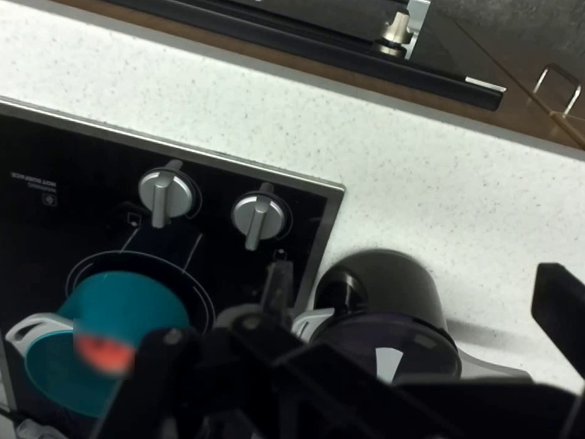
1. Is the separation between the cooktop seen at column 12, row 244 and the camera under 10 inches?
No.
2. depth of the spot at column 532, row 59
30.1 inches, roughly.
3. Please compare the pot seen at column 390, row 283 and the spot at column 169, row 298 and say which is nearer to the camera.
The closer one is the pot seen at column 390, row 283.
